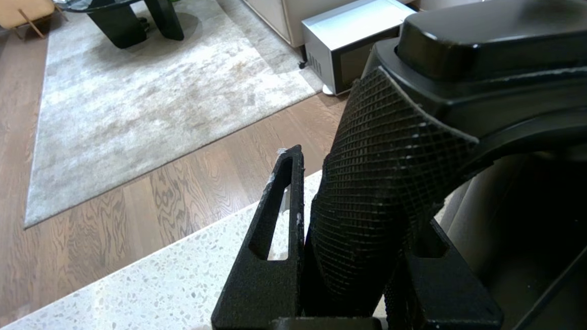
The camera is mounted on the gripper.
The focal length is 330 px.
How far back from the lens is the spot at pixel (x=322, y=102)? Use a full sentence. In camera coordinates, the spot at pixel (x=322, y=102) has a depth of 1.73 m.
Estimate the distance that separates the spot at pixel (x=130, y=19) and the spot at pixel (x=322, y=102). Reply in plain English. Straight-line distance, the spot at pixel (x=130, y=19) to the spot at pixel (x=322, y=102): 1.65 m.
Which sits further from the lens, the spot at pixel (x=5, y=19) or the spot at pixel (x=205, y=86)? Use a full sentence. When the spot at pixel (x=205, y=86) and the spot at pixel (x=5, y=19) are compared by camera distance, the farther is the spot at pixel (x=5, y=19).
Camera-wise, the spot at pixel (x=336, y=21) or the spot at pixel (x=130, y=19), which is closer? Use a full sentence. Looking at the spot at pixel (x=336, y=21) and the spot at pixel (x=130, y=19), what sits nearer the lens is the spot at pixel (x=336, y=21).
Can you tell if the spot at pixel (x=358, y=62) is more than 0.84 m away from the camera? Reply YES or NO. YES.
